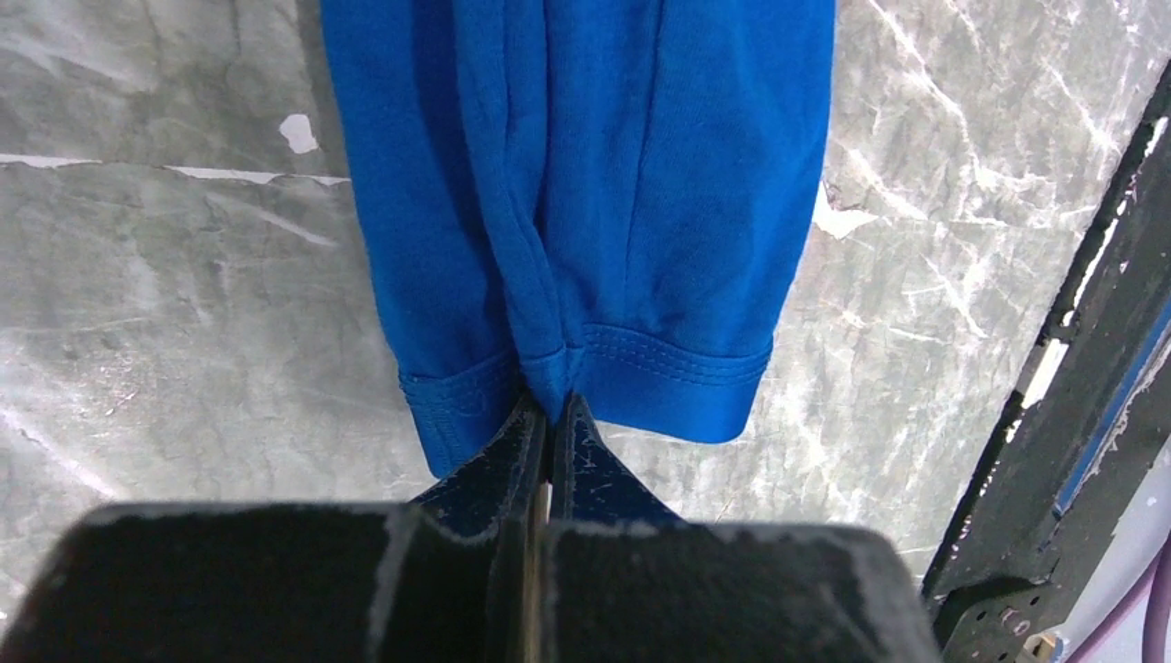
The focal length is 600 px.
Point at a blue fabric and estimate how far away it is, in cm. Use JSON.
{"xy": [587, 137], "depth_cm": 12.4}
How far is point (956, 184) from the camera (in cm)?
18.0
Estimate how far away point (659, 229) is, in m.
0.137
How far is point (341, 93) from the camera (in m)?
0.111
